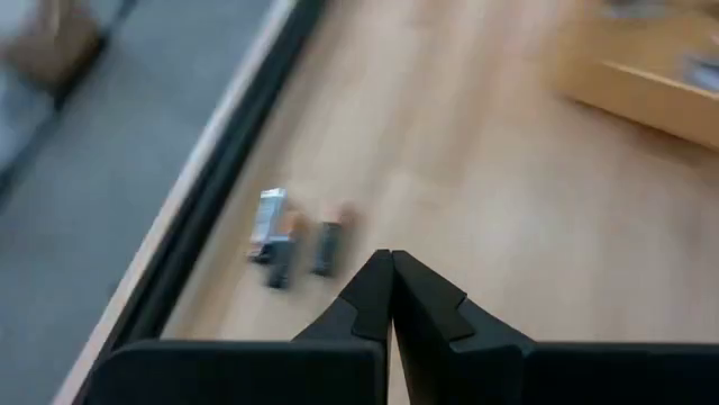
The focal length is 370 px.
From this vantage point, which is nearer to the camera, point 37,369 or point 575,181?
point 575,181

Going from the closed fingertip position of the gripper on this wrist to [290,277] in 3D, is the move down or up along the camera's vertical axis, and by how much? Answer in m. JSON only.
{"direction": "down", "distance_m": 0.028}

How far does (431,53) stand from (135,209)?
1289mm

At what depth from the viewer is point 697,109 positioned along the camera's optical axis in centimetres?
20.2

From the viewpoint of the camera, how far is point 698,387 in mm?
36

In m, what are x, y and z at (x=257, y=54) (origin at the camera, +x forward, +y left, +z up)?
(0.282, 0.081, 0.117)

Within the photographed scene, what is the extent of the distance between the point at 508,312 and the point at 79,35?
174.6 centimetres

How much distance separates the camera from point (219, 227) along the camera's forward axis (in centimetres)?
25.5

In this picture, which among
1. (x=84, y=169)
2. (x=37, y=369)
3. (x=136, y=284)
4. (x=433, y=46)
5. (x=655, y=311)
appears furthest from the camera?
(x=84, y=169)

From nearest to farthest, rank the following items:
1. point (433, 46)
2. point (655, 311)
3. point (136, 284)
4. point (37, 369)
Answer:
point (655, 311) → point (136, 284) → point (433, 46) → point (37, 369)

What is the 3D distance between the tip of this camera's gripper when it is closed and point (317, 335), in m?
0.053

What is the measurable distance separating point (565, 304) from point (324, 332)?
20.3 centimetres

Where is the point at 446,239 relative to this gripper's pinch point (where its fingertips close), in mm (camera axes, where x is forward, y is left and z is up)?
(125, -44, -3)

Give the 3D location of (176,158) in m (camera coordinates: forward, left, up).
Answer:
(1.290, 0.659, 0.168)

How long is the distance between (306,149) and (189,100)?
1300 mm

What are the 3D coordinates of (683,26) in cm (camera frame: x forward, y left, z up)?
(25.5, -22.7, 12.6)

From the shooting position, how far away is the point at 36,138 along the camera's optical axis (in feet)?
4.598

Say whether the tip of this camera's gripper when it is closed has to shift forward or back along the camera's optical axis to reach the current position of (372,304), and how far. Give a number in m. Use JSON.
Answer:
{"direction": "back", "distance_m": 0.039}

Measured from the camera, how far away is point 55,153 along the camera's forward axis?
1.369 meters

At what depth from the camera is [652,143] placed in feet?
0.772

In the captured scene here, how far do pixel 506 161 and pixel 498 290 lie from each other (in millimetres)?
86

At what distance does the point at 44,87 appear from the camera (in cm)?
135.8

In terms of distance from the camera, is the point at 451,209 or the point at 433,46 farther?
the point at 433,46

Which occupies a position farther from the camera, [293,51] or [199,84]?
[199,84]

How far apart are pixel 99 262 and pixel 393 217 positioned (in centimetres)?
133.2

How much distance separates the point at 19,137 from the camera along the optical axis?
4.543ft

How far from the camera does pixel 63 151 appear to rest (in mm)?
1366
